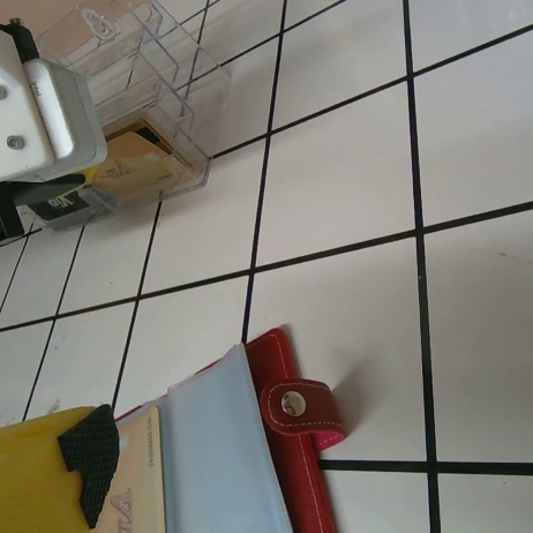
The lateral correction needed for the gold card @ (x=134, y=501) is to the left.
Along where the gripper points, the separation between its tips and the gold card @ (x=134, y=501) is 3.1 inches.
